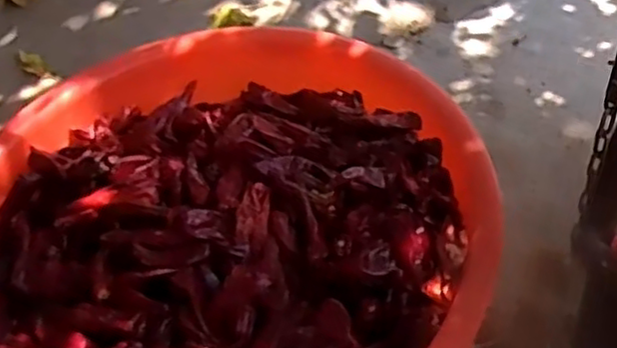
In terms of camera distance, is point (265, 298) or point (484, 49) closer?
point (265, 298)

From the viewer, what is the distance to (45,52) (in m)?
1.269

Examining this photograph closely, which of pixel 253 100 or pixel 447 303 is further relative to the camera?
pixel 253 100

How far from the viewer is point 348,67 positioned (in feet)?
2.912

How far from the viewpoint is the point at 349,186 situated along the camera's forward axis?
29.07 inches

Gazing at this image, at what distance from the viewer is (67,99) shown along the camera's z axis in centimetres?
90.1

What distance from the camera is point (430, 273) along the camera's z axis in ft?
2.260

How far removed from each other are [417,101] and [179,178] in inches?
11.40

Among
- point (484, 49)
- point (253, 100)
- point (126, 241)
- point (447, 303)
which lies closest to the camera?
point (447, 303)

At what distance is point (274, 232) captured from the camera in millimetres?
743

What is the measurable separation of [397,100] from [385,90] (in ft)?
0.065

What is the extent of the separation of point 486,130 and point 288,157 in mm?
416

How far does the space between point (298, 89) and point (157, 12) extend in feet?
1.497

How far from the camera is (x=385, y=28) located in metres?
1.206

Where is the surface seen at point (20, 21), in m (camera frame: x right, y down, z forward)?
(-0.473, -0.258, 1.293)

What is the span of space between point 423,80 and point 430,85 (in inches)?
0.53

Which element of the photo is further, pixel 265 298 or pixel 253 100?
pixel 253 100

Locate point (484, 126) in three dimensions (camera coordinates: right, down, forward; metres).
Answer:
(0.283, -0.076, 1.073)

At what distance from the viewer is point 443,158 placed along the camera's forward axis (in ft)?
2.600

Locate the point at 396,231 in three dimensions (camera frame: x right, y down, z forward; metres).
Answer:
(0.093, 0.059, 0.707)

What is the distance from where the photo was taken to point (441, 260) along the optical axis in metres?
0.687

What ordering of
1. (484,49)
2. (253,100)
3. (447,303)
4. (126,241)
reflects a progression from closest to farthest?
1. (447,303)
2. (126,241)
3. (253,100)
4. (484,49)

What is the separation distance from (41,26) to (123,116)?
456 millimetres
